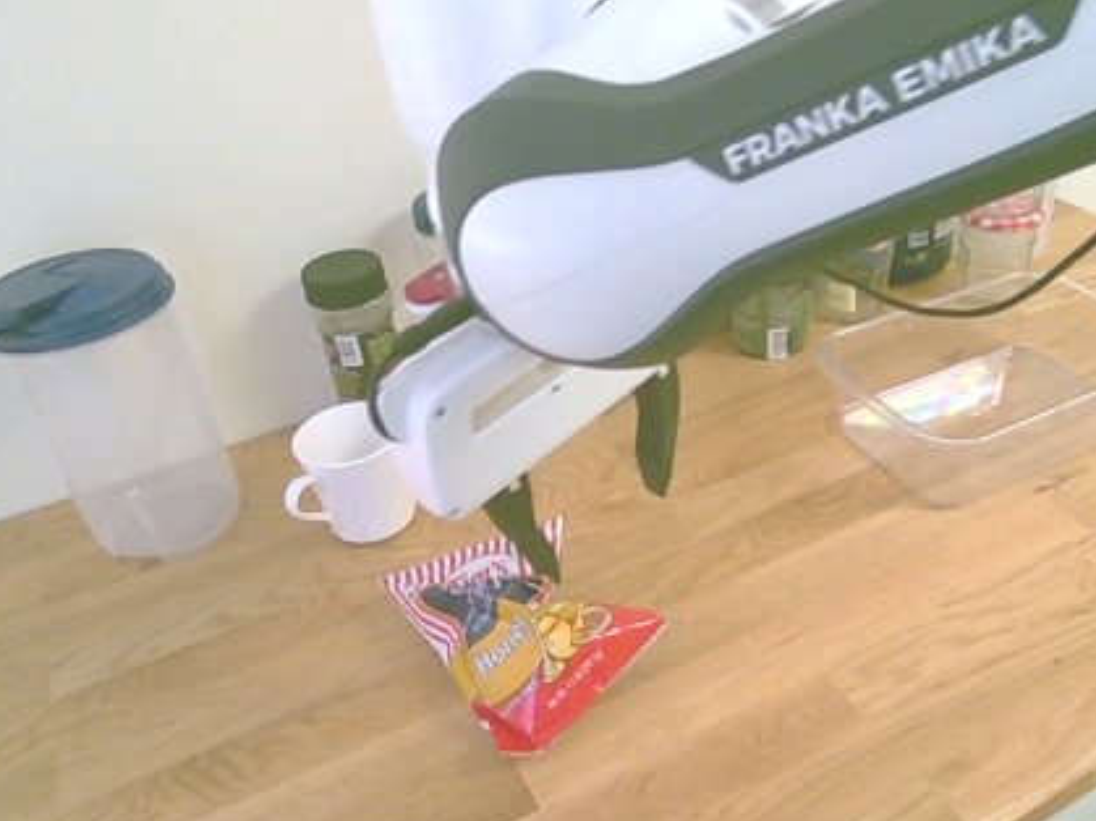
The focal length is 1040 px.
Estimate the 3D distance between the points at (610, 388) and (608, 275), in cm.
22.5
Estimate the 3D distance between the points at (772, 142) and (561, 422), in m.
0.26
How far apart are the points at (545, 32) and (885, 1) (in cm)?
16.5
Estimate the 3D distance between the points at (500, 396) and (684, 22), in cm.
20.0
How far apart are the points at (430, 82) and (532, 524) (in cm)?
23.2
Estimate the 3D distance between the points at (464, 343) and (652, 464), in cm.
18.4
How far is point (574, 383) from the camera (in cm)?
50.4
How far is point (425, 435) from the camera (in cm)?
45.5
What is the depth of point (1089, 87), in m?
0.24
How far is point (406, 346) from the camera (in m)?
0.44
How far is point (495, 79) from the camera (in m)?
0.38
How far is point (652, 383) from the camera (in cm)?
56.2
